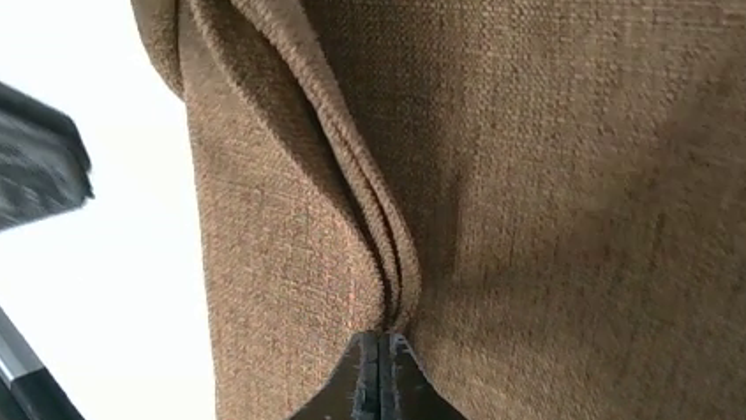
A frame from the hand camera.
From fingertips to the cloth located at x=575, y=113, what's the distance in millimetres? Digits only.
63

